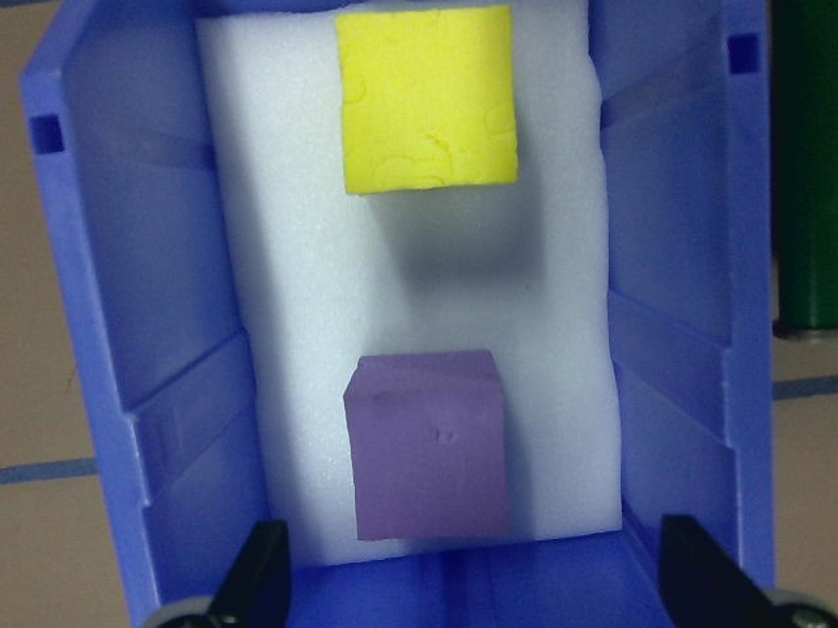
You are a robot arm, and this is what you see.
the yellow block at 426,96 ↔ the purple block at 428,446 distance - 0.12 metres
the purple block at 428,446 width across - 0.06 metres
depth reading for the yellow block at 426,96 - 0.21 metres
